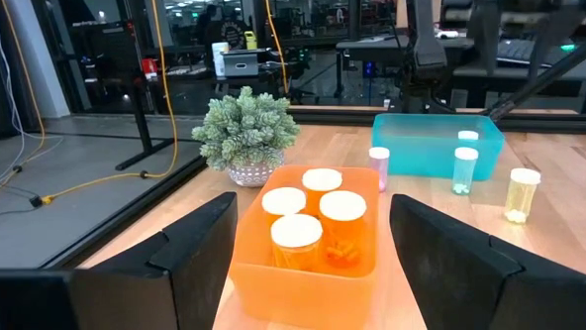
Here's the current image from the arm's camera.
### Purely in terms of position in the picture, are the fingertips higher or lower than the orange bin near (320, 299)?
higher

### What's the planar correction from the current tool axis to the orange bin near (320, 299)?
1.5 cm right, 13.5 cm down

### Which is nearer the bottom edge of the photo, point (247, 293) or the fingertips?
point (247, 293)

